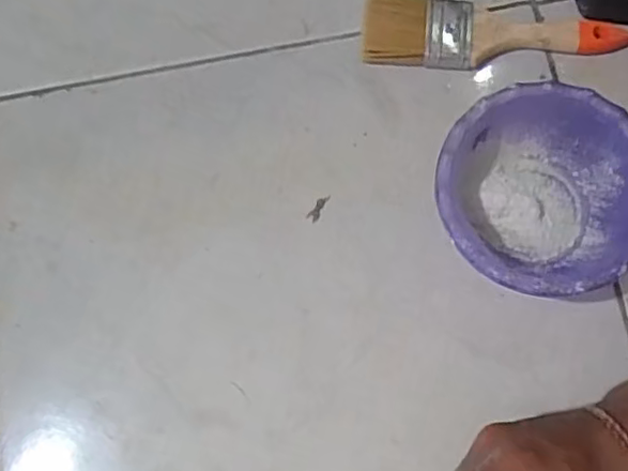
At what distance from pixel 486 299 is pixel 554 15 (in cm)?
21.4

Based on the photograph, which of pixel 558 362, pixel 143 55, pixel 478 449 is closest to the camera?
pixel 478 449

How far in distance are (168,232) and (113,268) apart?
4.2cm

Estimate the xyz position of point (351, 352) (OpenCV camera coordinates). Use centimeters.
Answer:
(2.4, 7.4, 41.0)

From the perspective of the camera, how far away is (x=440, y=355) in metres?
0.405

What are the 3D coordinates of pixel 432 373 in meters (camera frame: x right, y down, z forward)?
(0.075, 0.086, 0.401)

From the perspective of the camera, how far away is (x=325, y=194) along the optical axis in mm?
441

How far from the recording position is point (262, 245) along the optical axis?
0.436 m

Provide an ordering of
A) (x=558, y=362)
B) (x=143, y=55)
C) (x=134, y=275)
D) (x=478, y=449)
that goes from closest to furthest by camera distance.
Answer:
(x=478, y=449) → (x=558, y=362) → (x=134, y=275) → (x=143, y=55)

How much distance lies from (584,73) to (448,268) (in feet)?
0.571

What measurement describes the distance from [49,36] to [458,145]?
309 millimetres

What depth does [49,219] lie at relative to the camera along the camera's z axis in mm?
455

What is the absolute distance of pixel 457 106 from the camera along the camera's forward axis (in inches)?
17.51

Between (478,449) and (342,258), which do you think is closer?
(478,449)

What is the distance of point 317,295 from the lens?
42.2 centimetres

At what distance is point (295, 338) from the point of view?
0.415 metres

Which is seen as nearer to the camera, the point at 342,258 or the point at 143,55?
the point at 342,258

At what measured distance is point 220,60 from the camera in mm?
475

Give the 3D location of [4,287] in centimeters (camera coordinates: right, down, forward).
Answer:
(-20.2, 3.5, 44.6)

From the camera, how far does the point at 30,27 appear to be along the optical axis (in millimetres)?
498

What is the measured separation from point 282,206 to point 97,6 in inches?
8.20

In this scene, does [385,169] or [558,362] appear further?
[385,169]

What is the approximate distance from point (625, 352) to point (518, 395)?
7.3cm
